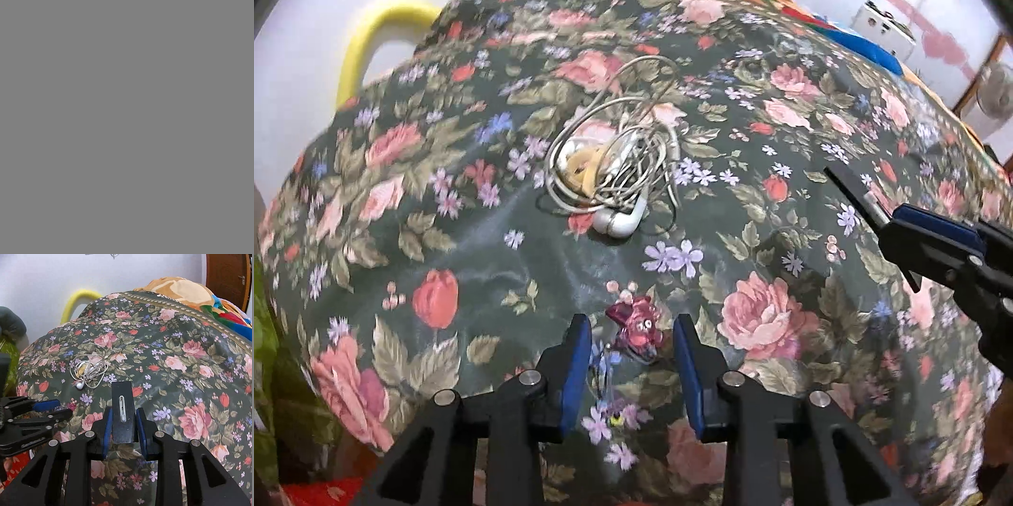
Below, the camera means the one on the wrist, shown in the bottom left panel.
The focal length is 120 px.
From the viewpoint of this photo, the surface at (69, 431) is 17.2 cm away.
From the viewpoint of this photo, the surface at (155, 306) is 34.1 cm away.
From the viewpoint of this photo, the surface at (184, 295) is 33.8 cm away.
